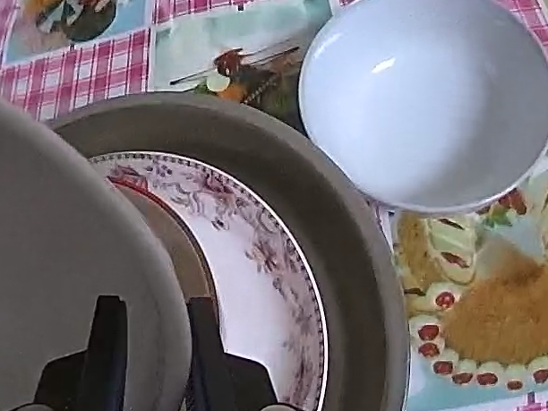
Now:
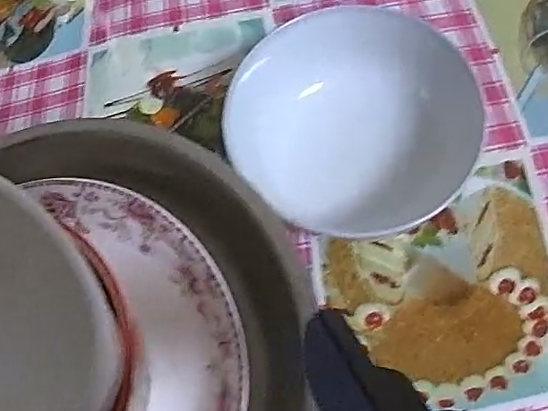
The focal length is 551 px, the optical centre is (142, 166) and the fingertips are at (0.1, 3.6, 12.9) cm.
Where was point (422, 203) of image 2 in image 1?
[495, 178]
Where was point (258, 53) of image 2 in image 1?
[329, 29]
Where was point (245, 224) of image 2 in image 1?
[325, 198]
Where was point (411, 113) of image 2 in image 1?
[481, 91]
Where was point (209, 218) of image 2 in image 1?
[287, 192]
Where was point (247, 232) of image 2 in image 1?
[326, 207]
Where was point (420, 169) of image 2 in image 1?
[494, 145]
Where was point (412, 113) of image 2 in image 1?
[482, 91]
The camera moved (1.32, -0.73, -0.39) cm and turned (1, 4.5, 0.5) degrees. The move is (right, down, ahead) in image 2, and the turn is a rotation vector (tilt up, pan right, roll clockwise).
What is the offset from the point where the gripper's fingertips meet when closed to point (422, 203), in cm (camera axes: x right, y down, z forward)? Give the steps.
Match in image 1: (495, 178)
Lens distortion: too large to triangulate
Depth by eye ≈ 20.4 cm
Right of the camera ≈ 11.4 cm
Down from the camera ≈ 1.5 cm
From the fingertips = (right, down, depth) - fingertips = (11.4, 1.5, 20.4) - (0.1, 3.6, 12.9) = (11.3, -2.1, 7.5) cm
Between the fingers? no
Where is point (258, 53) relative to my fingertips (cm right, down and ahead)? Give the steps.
Match in image 1: (329, 29)
Lens distortion: too large to triangulate
Depth by eye ≈ 24.5 cm
Right of the camera ≈ 5.3 cm
Down from the camera ≈ -5.2 cm
From the fingertips = (right, down, depth) - fingertips = (5.3, -5.2, 24.5) - (0.1, 3.6, 12.9) = (5.2, -8.8, 11.6) cm
Between the fingers? no
